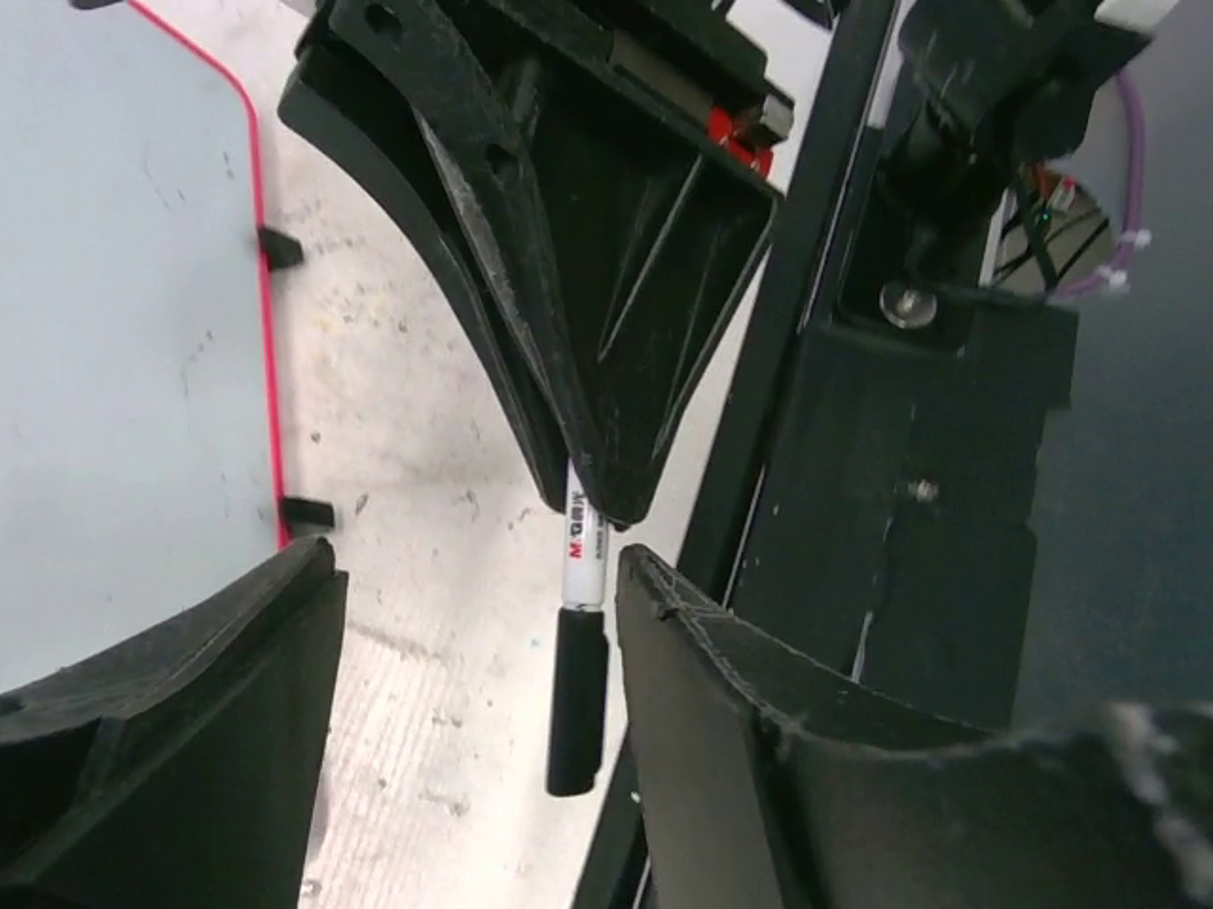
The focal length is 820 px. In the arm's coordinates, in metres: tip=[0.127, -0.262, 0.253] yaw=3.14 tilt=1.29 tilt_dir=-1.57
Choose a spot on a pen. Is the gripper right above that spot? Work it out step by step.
Pen: at (580, 620)
Spot straight below the gripper: (496, 712)
Error right in the picture ≈ 0.023 m
Error up in the picture ≈ -0.003 m
Picture right, in the arm's axes = (cos(yaw), sin(yaw)) = (cos(3.14), sin(3.14)) = (-1.000, 0.002)
Picture up, in the arm's axes = (-sin(yaw), cos(yaw)) = (-0.002, -1.000)
Move = error right × picture right + error up × picture up = 0.023 × (-1.000, 0.002) + (-0.003) × (-0.002, -1.000) = (-0.023, 0.003) m
New position = tip + move = (0.127, -0.262) + (-0.023, 0.003) = (0.104, -0.259) m
Length of the move = √((-0.023)² + 0.003²) = 0.023 m
Lined up (within 0.02 m)? 0.023 ≥ 0.02, so no
